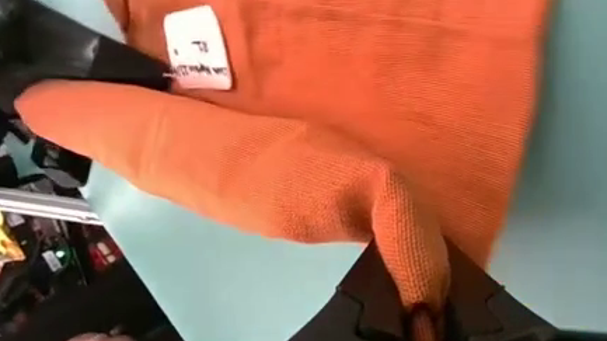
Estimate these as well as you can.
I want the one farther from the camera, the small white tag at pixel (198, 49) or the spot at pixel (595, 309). The small white tag at pixel (198, 49).
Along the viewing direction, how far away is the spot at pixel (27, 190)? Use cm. 60.6 centimeters.
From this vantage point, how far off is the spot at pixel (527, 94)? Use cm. 12.0 centimeters.
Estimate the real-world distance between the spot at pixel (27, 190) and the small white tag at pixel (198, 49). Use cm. 48.9 centimeters.
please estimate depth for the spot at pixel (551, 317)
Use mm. 143 millimeters.
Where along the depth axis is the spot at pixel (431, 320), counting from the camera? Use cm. 7.4 centimeters.
